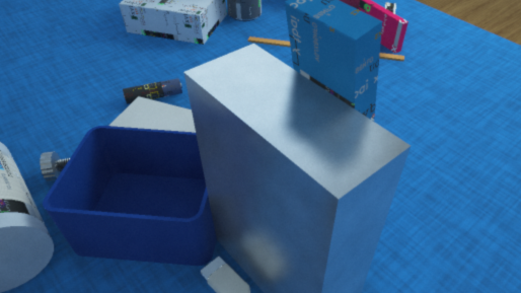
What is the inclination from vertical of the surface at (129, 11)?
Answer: 0°.
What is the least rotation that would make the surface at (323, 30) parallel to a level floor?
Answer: 80°.
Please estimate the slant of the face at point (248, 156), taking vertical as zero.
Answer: 0°.
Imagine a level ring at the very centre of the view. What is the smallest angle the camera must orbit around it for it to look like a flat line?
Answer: 44°.
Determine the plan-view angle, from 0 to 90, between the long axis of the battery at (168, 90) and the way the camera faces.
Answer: 73°.
